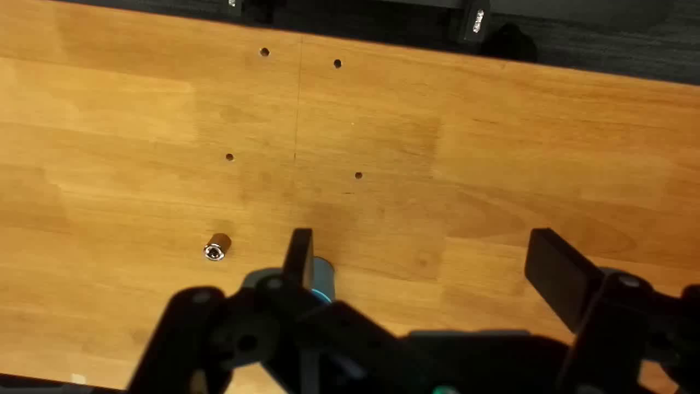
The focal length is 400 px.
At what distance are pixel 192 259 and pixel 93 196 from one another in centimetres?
15.0

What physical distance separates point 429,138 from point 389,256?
16.7cm

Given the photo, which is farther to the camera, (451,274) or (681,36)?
(681,36)

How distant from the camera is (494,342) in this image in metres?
0.09

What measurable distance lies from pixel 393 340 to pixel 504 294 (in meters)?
0.51

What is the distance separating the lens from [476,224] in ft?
1.65

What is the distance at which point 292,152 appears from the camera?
482 mm

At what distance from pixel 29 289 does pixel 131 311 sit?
6.14 inches

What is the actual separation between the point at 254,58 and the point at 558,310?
39.8 cm

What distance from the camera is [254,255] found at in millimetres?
549

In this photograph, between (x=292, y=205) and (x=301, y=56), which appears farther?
(x=292, y=205)

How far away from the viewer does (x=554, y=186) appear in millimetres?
474

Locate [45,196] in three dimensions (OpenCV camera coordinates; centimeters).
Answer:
(-40.8, -0.4, 53.6)

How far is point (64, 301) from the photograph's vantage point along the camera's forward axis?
614mm

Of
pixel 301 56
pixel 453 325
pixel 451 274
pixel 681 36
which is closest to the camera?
pixel 301 56

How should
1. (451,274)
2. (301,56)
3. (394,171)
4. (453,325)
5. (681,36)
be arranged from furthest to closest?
1. (681,36)
2. (453,325)
3. (451,274)
4. (394,171)
5. (301,56)

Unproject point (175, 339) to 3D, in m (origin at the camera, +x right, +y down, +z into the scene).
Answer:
(-0.040, 0.032, 0.090)

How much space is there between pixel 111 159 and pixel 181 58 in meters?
0.17

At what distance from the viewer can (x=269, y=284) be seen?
0.11 meters

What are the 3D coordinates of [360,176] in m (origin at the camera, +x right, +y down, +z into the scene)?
(0.011, -0.028, 0.490)

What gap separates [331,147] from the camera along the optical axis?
1.559ft

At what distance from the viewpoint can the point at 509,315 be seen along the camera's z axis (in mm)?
556

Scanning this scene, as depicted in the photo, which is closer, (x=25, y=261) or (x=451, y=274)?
(x=451, y=274)
